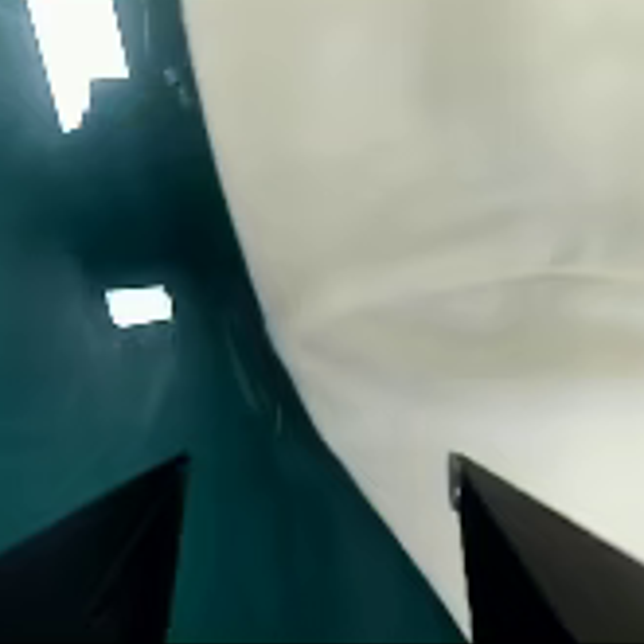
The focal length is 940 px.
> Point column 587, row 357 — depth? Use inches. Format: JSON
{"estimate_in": 7.7}
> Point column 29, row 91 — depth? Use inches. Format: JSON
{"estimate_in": 6.4}
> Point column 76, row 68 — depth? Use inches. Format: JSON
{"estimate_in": 6.4}
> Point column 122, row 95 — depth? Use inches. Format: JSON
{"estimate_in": 6.5}
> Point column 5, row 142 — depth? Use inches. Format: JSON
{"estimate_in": 6.4}
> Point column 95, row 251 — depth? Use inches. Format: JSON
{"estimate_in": 6.7}
